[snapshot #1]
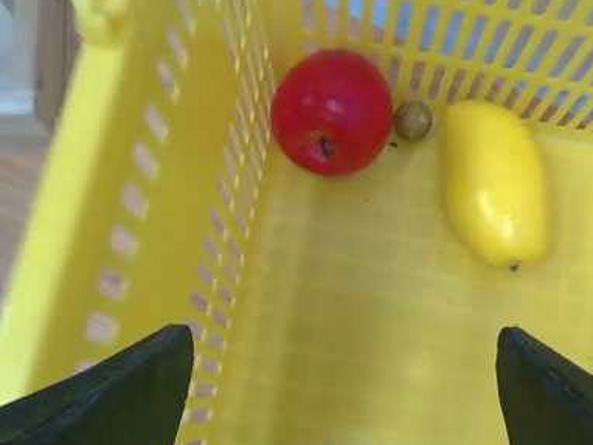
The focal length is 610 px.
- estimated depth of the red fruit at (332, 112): 36.2 centimeters
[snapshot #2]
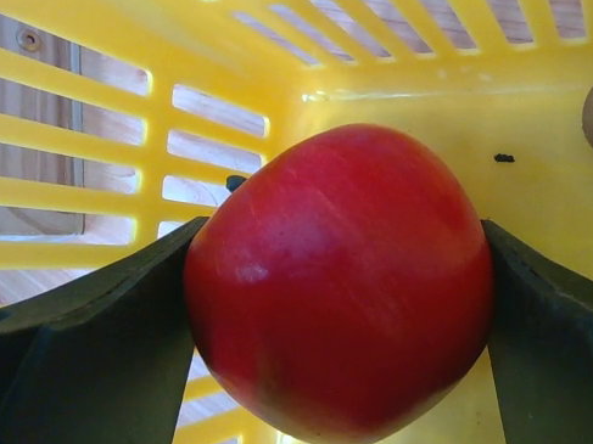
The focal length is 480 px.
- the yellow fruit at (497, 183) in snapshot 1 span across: 6.4 centimeters
